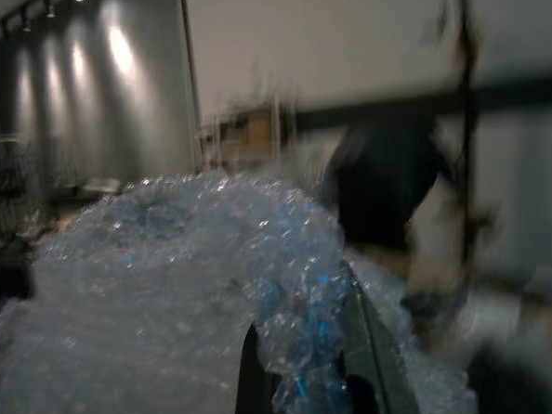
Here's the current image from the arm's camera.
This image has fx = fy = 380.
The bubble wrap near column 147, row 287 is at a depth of 11.7 centimetres.
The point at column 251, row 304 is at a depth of 8.0 centimetres.
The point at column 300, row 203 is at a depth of 9.3 centimetres.
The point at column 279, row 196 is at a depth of 9.8 centimetres.
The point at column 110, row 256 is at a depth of 12.5 centimetres.
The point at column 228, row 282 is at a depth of 10.4 centimetres.
